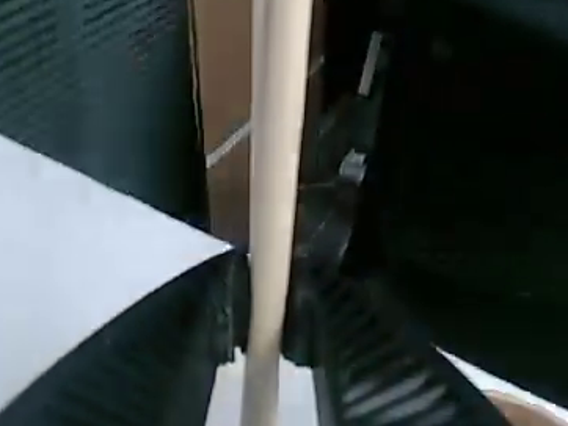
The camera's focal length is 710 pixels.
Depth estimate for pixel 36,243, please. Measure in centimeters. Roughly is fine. That's 48 cm.
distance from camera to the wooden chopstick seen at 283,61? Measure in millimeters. Approximately 114 mm.
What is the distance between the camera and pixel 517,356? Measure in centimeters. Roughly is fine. Roughly 81 cm.
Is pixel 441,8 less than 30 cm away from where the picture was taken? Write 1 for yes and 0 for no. 0
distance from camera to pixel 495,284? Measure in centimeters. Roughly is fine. Somewhere near 75 cm.
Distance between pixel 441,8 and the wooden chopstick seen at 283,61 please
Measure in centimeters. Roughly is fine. Approximately 44 cm.
